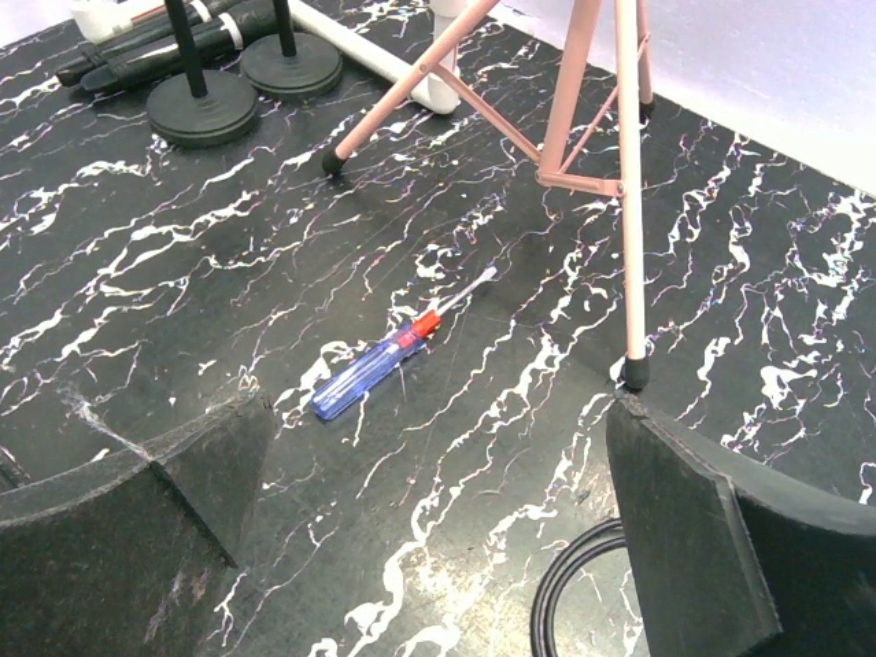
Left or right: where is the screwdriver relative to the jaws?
left
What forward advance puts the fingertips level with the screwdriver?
19.1cm
